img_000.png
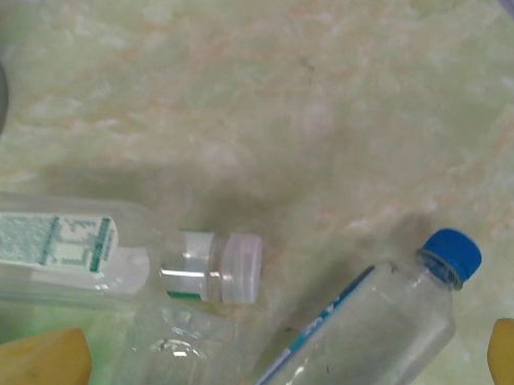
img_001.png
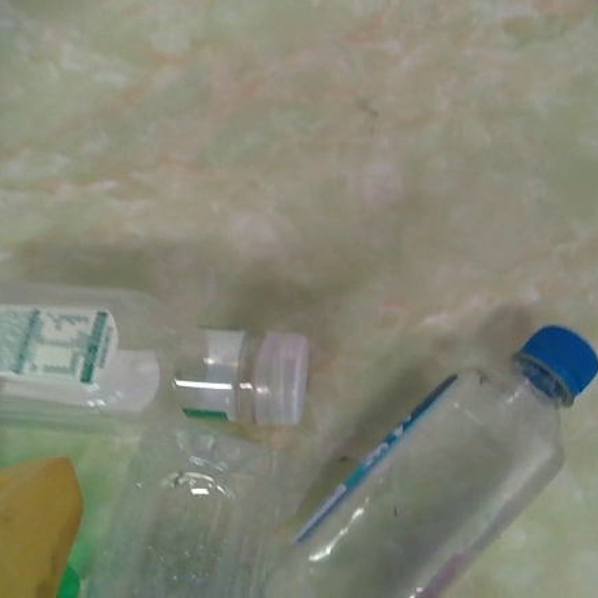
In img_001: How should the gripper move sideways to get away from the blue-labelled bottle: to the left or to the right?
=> left
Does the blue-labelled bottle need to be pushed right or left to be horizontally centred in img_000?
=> left
